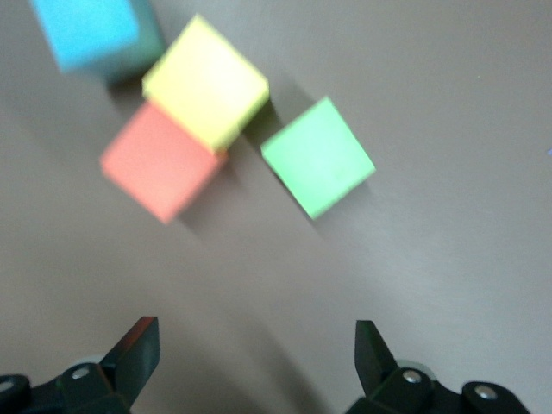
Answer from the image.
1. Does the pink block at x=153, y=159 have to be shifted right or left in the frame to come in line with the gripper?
right
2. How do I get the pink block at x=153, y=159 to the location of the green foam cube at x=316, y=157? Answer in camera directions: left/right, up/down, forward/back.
right 4.5 inches, then up 0.1 inches, then forward 0.0 inches
